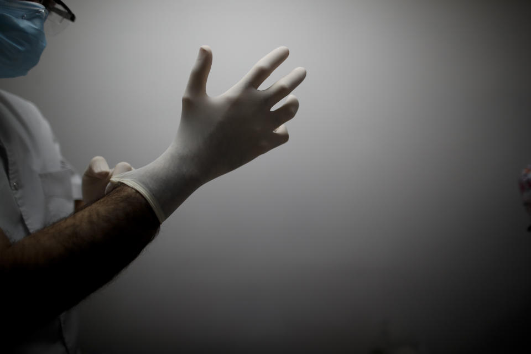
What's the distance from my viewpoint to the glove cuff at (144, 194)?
35.3 centimetres
